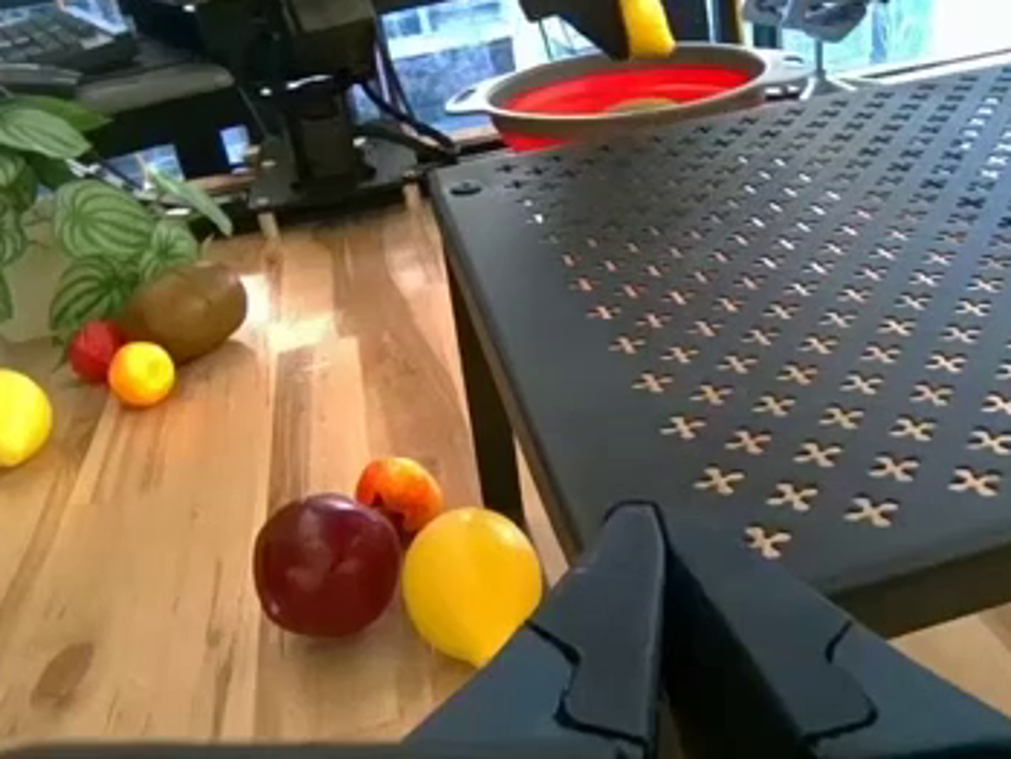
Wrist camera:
Which way should the camera pan to bring the dark red apple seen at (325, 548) to the middle of the frame: left or right?
a) right b) left
b
Moving straight at a fixed speed, which of the dark red apple or the tiny orange fruit seen at (140, 375) would take the camera more seconds to touch?
a) the tiny orange fruit b) the dark red apple
a
With zero at the image's left edge, would a horizontal ruler reading at the dark red apple exceed one at the tiny orange fruit seen at (140, 375)?
a) no b) yes
b
If someone denied that the dark red apple is farther from the camera than the tiny orange fruit seen at (140, 375), would they be right or wrong?
a) right b) wrong
a
